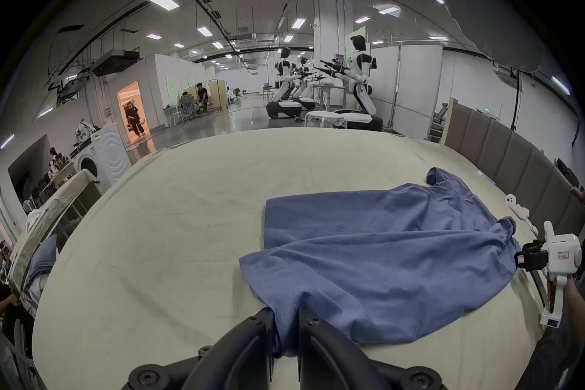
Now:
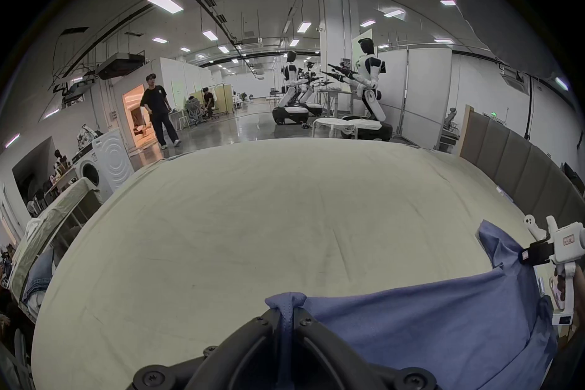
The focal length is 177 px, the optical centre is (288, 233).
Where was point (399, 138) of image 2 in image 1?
[389, 131]
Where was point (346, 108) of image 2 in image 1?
[339, 102]
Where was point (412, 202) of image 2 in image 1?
[386, 174]
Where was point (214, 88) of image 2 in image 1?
[208, 83]
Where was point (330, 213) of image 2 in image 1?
[315, 179]
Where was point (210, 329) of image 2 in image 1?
[221, 254]
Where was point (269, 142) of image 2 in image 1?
[263, 131]
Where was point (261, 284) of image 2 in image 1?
[262, 222]
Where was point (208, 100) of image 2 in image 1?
[203, 96]
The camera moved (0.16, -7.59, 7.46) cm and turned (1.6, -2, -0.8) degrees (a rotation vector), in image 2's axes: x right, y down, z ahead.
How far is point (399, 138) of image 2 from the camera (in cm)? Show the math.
Match in image 1: (389, 131)
Lens distortion: too large to triangulate
Depth by eye ~ 254.8 cm
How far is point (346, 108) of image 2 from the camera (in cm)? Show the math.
Match in image 1: (339, 102)
Lens distortion: too large to triangulate
Depth by eye ~ 404.3 cm
